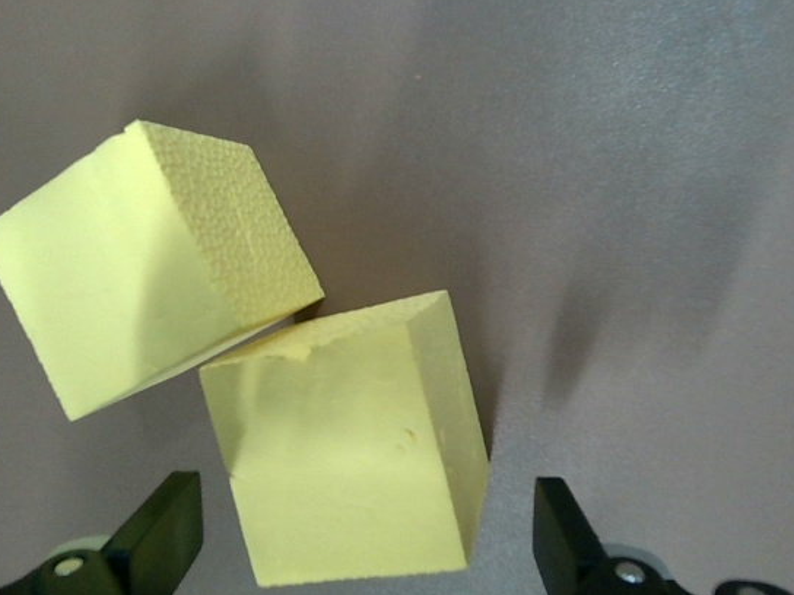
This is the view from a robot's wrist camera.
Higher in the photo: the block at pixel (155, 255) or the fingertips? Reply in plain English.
In the photo, the block at pixel (155, 255) appears higher than the fingertips.
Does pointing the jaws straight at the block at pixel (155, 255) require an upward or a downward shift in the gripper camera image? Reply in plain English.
To point right at the block at pixel (155, 255), the image-frame shift for the gripper is up.
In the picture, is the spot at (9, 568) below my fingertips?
Yes.
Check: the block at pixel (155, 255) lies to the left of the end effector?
yes
